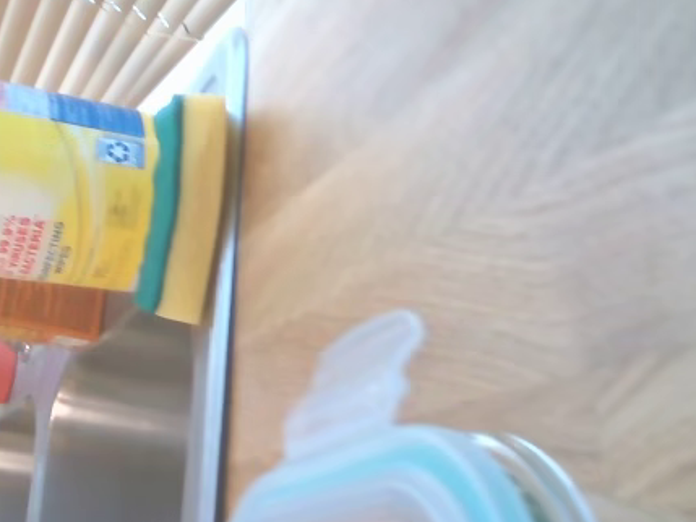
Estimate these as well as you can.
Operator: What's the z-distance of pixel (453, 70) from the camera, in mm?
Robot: Estimated at 298 mm.
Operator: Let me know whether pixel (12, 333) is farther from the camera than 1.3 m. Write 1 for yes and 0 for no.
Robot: 0
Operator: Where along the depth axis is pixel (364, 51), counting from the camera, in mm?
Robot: It's roughly 356 mm from the lens.
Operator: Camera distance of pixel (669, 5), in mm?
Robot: Depth: 221 mm.
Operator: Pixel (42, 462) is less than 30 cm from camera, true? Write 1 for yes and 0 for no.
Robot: 0
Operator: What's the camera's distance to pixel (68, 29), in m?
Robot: Somewhere near 0.744 m.
